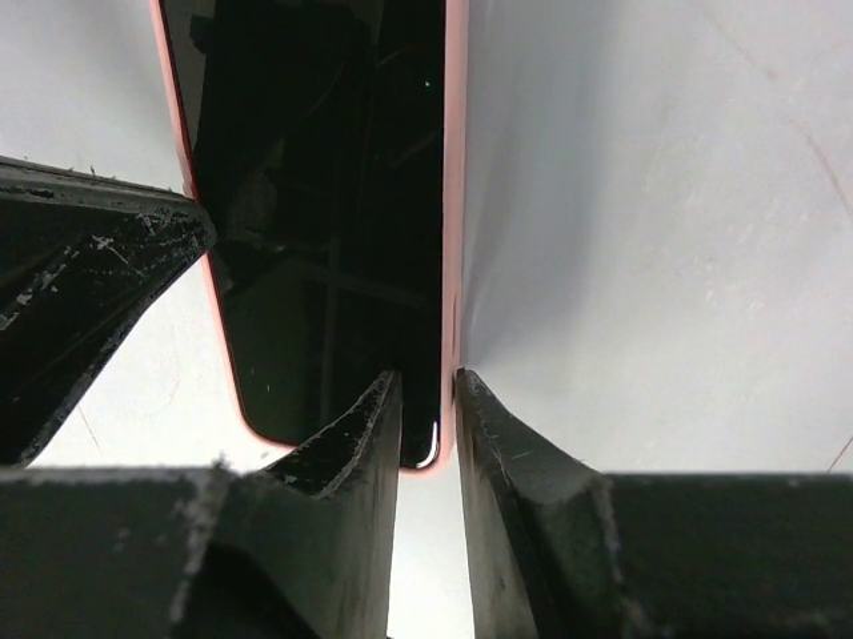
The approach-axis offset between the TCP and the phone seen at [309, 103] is 4.2 cm.
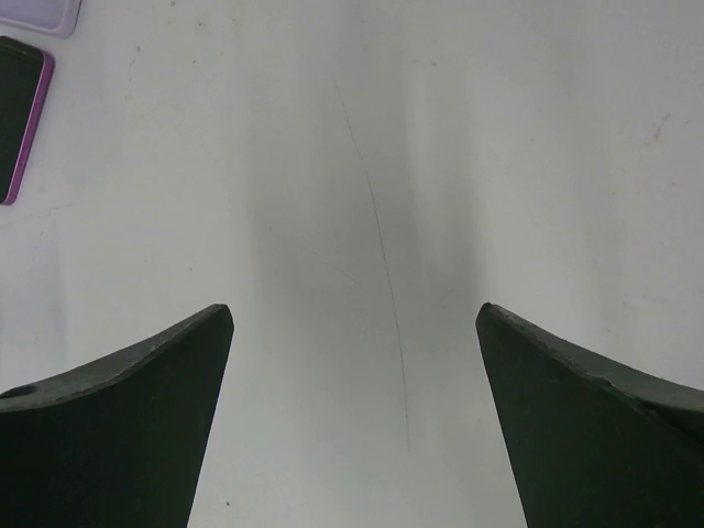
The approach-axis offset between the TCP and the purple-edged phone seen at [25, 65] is 30.6 cm.
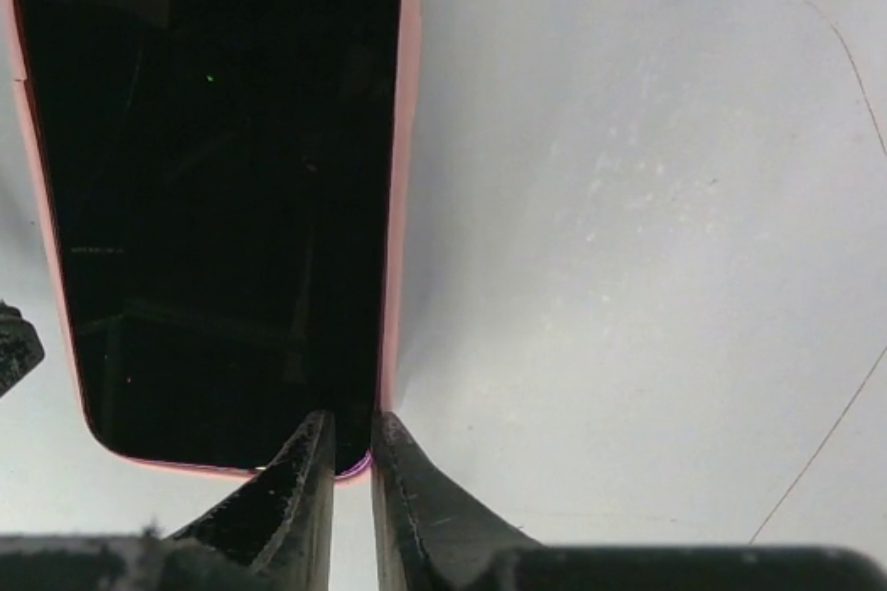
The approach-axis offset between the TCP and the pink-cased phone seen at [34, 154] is 3.7 cm.
